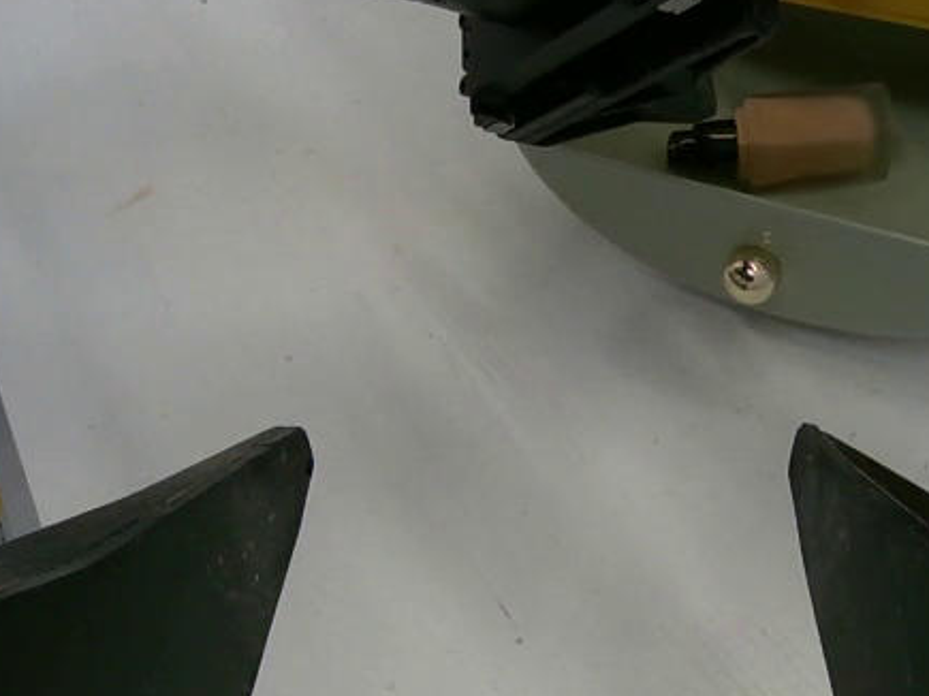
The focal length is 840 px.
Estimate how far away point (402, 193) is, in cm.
46.0
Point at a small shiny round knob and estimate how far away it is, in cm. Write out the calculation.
Position in the image: (750, 272)
Endpoints: (742, 304), (760, 249)
Span in the image = sqrt((760 - 742)^2 + (304 - 249)^2) = 58 px
Physical span: about 2.2 cm
Depth = focal length * physical span / span in the image = 840 * 2.2 / 58 = 31.9 cm
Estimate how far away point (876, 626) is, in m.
0.11
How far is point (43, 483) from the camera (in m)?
0.39
